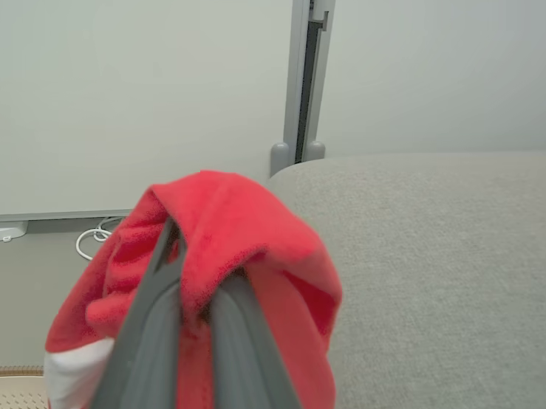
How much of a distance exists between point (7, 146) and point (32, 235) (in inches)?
10.50

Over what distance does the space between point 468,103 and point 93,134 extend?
786 mm

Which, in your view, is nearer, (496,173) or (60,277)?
(496,173)

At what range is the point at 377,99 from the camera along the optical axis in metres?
0.78

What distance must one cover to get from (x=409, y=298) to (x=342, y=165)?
0.23 metres

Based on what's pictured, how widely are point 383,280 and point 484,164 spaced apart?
0.884ft

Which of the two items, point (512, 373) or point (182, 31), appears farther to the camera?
point (182, 31)

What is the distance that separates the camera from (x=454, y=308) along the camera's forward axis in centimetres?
29.8

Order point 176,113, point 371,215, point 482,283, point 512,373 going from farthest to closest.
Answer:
point 176,113
point 371,215
point 482,283
point 512,373

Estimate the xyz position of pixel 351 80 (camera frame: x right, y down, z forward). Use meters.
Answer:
(0.150, -0.245, 0.750)

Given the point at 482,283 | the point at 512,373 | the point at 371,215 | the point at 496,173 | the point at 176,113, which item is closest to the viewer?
the point at 512,373

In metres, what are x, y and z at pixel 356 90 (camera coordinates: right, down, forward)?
(0.162, -0.228, 0.765)

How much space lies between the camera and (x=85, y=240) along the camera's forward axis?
854 mm

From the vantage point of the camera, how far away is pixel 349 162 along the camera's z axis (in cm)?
51.7

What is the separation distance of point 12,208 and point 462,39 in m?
1.04

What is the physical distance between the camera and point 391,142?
84.8cm

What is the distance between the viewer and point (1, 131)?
681mm

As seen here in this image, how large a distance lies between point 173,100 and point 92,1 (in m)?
0.23

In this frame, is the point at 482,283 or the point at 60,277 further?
the point at 60,277

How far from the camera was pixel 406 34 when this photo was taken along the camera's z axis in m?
0.71

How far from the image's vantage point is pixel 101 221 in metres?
0.92

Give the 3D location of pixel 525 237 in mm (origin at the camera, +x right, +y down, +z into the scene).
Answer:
(221, 29, 365)

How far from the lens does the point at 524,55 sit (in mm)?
771
